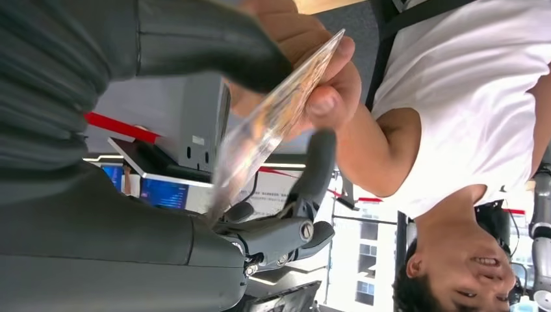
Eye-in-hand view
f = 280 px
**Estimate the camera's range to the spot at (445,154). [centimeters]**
I'd say 51.1 cm.

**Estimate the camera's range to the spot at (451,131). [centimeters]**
I'd say 50.7 cm.

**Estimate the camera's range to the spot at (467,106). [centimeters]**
I'd say 50.5 cm.

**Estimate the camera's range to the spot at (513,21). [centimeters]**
I'd say 51.5 cm.

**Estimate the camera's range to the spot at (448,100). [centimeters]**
I'd say 51.2 cm.

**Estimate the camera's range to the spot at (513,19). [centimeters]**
I'd say 51.5 cm.

